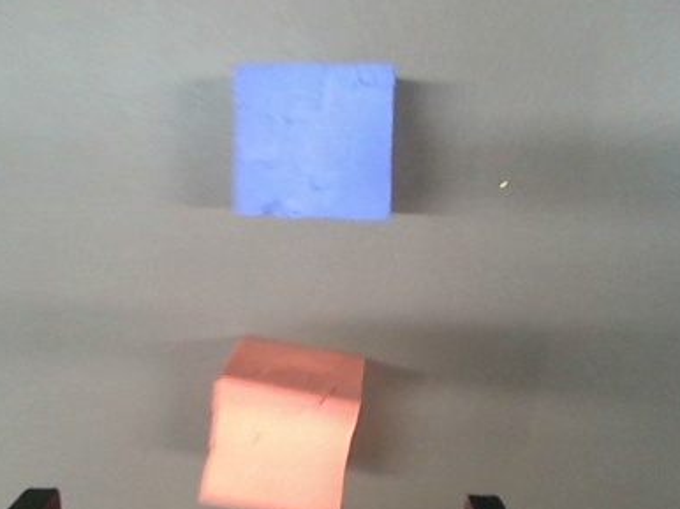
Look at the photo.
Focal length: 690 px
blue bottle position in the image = blue bottle not visible
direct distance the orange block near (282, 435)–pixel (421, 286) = 0.098 meters
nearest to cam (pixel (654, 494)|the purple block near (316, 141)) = the purple block near (316, 141)
